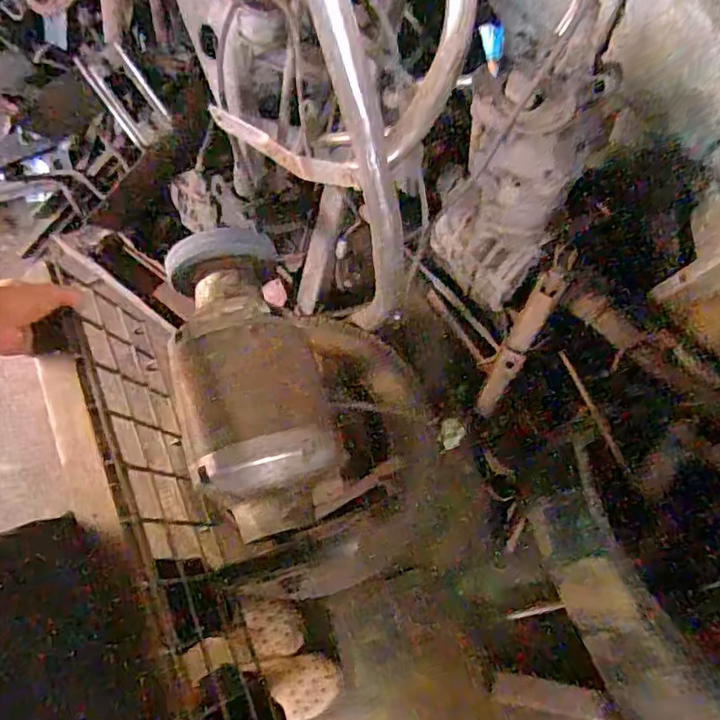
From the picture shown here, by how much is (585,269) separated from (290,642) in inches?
33.12

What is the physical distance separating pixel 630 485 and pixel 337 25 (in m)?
0.941

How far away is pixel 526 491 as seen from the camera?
44.70 inches

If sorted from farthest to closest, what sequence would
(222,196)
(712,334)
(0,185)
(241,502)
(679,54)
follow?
(0,185), (222,196), (712,334), (679,54), (241,502)

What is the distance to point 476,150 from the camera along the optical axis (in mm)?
889

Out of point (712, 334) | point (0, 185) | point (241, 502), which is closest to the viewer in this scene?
point (241, 502)

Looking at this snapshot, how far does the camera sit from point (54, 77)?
1.250 meters

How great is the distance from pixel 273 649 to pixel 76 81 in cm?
121.3

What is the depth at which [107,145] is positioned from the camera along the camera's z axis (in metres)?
1.346

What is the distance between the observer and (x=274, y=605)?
1.064 m

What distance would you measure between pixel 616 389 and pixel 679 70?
20.74 inches

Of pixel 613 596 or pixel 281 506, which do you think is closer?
pixel 281 506

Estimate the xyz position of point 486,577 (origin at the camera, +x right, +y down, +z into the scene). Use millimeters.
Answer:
(239, 412, 1114)

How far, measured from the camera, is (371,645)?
1089 millimetres

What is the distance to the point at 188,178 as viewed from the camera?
46.16 inches

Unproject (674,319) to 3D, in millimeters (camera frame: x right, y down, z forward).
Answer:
(541, -70, 1014)

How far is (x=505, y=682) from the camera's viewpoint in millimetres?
1034

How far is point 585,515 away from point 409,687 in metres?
0.451

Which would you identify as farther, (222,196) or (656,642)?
(222,196)

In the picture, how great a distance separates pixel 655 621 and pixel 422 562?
0.407 meters

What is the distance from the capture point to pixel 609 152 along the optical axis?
0.971 meters

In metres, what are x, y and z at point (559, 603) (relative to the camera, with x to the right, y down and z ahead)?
(0.355, 0.433, 1.049)

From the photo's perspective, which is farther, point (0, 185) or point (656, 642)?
point (0, 185)
